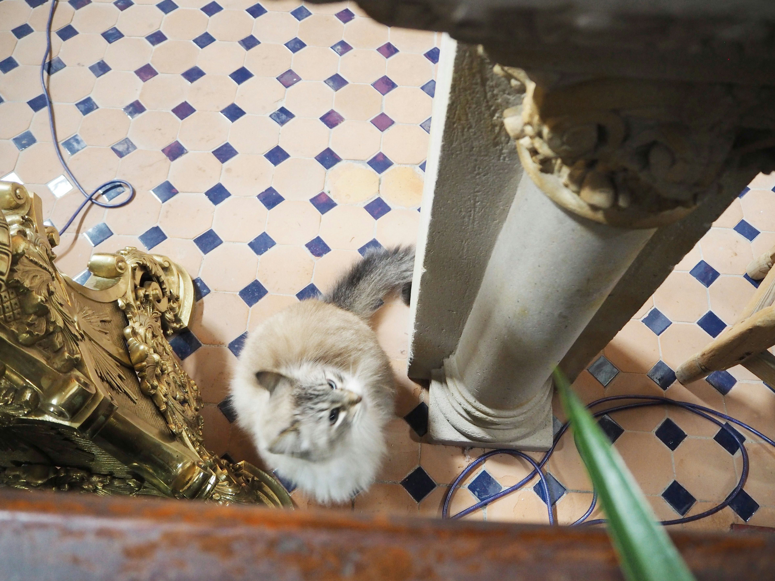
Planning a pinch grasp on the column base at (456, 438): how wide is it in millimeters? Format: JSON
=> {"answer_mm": 196}
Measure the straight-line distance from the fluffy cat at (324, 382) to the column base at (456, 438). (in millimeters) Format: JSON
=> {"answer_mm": 258}
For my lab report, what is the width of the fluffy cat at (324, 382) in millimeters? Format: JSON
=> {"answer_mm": 217}
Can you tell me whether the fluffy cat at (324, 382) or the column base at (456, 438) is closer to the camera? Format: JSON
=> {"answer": "fluffy cat"}
